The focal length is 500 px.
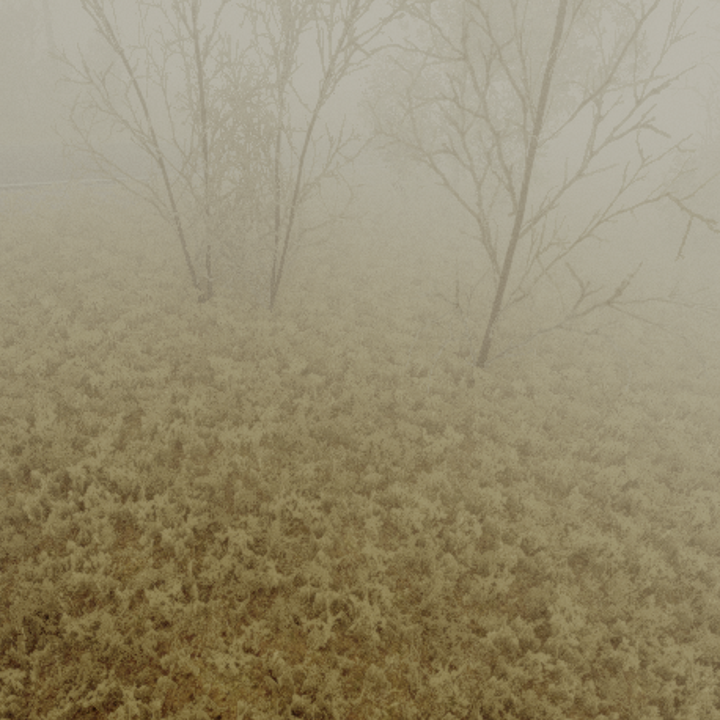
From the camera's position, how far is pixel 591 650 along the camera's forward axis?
7512mm

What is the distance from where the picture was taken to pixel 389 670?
277 inches

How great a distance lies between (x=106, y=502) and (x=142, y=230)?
11.8 m

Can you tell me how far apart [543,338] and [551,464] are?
16.7 feet

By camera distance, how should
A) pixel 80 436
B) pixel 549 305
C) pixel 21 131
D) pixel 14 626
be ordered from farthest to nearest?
pixel 21 131 → pixel 549 305 → pixel 80 436 → pixel 14 626

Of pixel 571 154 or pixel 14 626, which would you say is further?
pixel 571 154

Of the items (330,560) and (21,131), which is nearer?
(330,560)

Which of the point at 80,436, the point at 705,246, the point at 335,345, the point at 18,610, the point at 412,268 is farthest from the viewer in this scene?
the point at 705,246

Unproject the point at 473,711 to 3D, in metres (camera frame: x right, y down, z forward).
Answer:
(1.34, 4.28, 6.63)

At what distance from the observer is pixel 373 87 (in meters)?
23.7

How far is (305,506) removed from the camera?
898 centimetres

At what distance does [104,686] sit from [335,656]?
9.29ft

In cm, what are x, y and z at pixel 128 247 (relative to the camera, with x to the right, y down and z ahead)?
(-759, -368, 1550)

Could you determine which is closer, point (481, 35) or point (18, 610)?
point (18, 610)

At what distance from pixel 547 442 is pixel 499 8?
1616 centimetres

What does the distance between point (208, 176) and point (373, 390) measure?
6.40 meters

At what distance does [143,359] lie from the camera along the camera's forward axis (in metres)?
11.3

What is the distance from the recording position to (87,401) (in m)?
9.85

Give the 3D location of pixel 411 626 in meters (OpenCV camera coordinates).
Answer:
(0.65, 3.62, 7.24)

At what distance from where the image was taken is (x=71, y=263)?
14.6 meters

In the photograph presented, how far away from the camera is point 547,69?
9354 millimetres

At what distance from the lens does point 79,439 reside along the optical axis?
30.2ft

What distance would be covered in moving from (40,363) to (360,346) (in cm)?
730
